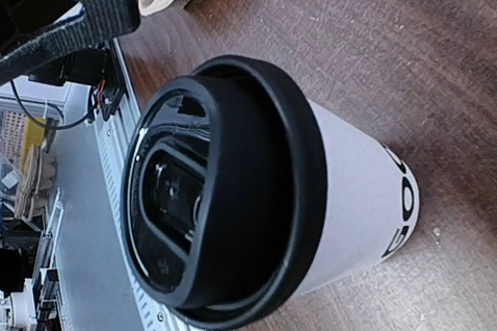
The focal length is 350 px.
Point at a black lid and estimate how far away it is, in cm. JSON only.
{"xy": [225, 187], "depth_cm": 7.6}
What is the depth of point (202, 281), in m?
0.08
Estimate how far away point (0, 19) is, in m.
0.10
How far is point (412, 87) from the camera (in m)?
0.16
